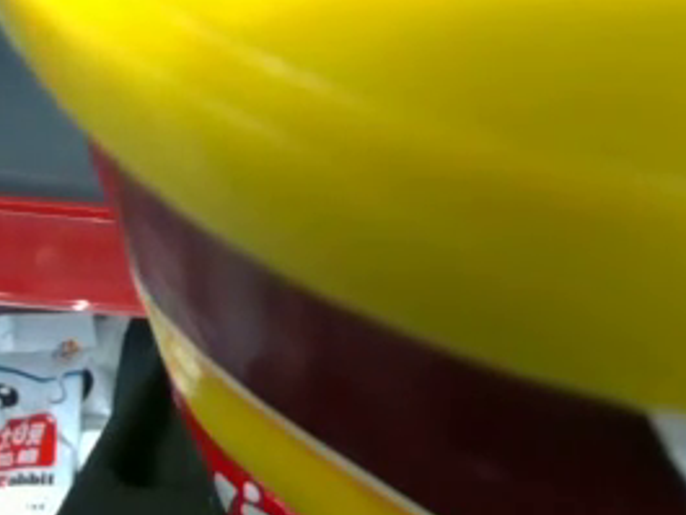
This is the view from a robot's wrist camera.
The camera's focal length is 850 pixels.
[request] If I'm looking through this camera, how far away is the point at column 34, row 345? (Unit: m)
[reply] about 0.701m
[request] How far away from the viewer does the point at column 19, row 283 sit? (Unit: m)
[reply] about 0.306m
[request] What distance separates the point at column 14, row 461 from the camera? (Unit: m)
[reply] about 0.644m
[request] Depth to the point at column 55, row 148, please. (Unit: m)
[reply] about 0.315m
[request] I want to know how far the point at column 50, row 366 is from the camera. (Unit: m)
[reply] about 0.692m
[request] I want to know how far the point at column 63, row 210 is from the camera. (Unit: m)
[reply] about 0.297m
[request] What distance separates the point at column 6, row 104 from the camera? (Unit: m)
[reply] about 0.337m
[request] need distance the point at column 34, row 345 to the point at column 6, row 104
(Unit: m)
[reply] about 0.406m
